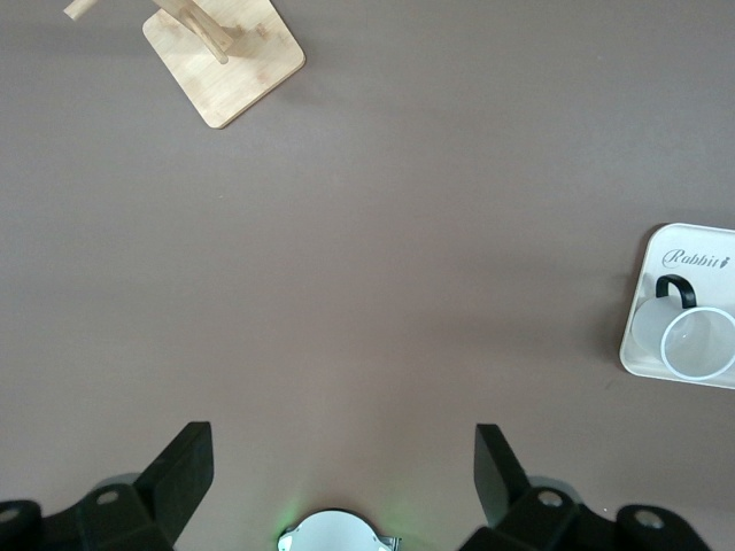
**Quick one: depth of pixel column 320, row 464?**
70.4 cm

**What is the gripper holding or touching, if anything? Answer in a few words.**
Nothing, it is empty

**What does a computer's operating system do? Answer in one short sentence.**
It manages the computer's hardware and lets other programs run on it.

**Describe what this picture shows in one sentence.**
A robot's black gripper fingers are seen above a plain grey-brown surface, with a white mug with a black handle on a white tray at the right and a wooden stand at the top left.

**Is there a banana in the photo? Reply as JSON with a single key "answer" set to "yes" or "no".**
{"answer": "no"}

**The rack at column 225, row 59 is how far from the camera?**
52.7 cm

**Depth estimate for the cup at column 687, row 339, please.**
62.6 cm

